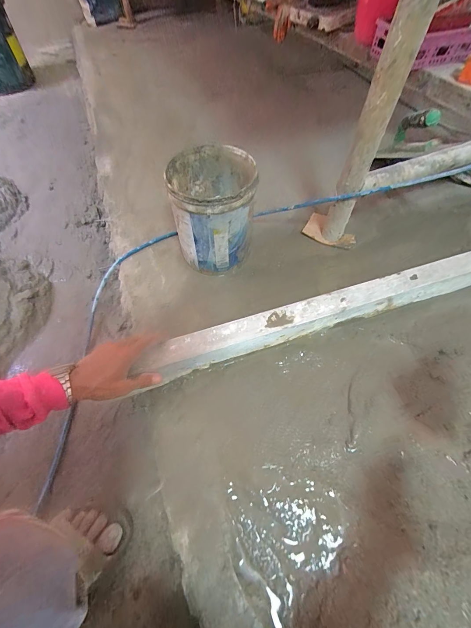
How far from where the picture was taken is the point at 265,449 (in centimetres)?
44.1

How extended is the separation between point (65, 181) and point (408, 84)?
42.25 inches

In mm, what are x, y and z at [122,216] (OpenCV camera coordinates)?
(-305, -263, 730)

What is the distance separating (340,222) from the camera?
0.640 m

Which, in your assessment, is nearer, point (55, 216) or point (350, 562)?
point (350, 562)

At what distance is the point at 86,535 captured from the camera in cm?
41.4

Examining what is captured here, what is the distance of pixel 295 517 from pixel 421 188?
2.829 ft

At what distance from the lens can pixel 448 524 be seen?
390 millimetres

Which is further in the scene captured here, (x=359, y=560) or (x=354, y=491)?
(x=354, y=491)

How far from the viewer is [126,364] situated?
404 mm

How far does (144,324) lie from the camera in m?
0.578

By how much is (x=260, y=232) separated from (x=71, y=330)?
0.514 meters

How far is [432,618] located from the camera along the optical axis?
1.094ft

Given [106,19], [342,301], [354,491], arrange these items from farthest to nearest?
[106,19], [342,301], [354,491]

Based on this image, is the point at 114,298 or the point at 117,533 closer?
the point at 117,533

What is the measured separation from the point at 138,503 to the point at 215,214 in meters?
0.512

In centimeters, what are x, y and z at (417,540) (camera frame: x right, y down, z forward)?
(24.2, 30.3, 37.7)

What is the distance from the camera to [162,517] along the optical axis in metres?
0.452

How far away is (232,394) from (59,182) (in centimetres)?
92.4

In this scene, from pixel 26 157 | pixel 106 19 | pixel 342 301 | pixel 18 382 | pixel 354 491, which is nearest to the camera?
pixel 18 382

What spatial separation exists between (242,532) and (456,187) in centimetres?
98.9

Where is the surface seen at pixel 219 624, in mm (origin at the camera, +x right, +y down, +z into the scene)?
(-21, 390, 347)

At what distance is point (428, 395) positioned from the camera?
18.77 inches
